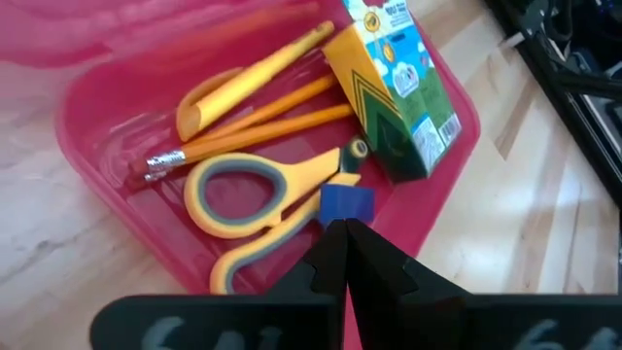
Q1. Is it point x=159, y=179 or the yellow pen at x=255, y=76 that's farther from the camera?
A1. The yellow pen at x=255, y=76

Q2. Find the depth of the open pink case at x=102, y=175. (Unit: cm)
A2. 12.2 centimetres

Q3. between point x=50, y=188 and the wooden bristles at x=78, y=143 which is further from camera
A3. I don't see any wooden bristles in this image.

